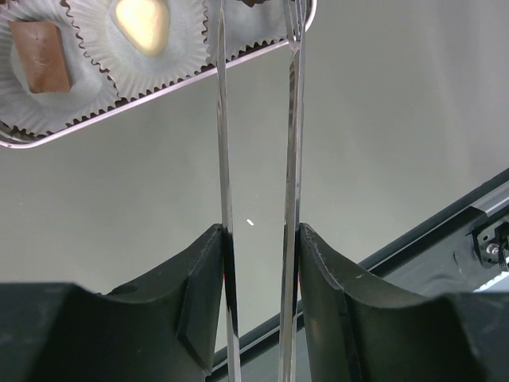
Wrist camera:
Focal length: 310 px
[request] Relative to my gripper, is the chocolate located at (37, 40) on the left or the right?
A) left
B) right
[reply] A
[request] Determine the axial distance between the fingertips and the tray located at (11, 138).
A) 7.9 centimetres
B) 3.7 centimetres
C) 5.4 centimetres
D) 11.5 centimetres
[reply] B
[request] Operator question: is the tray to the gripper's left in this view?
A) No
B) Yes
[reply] B
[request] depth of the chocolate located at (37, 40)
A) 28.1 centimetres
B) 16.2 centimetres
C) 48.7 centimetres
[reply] B
